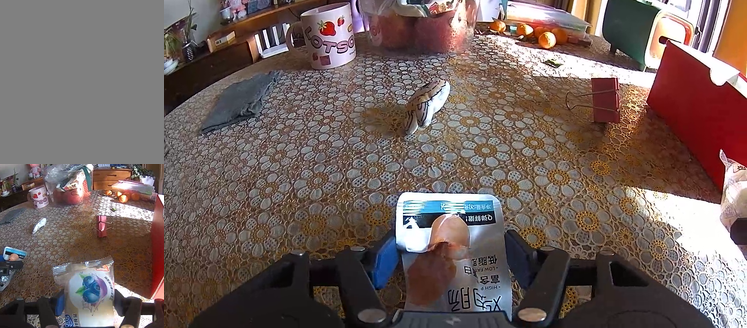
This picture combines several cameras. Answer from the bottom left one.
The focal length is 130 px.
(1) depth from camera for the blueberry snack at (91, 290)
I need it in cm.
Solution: The camera is 11.1 centimetres from the blueberry snack at (91, 290).
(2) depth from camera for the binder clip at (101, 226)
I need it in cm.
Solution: The camera is 28.8 centimetres from the binder clip at (101, 226).
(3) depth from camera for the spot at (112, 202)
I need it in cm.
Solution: The camera is 48.4 centimetres from the spot at (112, 202).
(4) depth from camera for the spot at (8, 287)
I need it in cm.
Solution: The camera is 23.8 centimetres from the spot at (8, 287).
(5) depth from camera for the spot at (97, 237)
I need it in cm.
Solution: The camera is 31.9 centimetres from the spot at (97, 237).
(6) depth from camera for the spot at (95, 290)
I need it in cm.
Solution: The camera is 11.1 centimetres from the spot at (95, 290).
